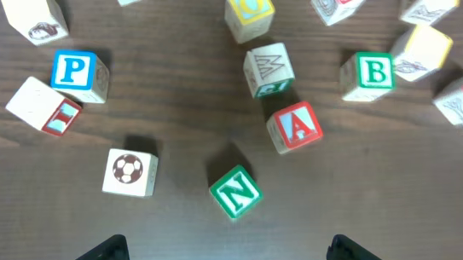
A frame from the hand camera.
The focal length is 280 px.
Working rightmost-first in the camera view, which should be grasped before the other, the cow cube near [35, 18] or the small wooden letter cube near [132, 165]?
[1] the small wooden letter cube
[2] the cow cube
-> [1]
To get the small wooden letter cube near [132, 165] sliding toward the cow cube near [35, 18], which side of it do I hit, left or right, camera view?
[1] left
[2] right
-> [2]
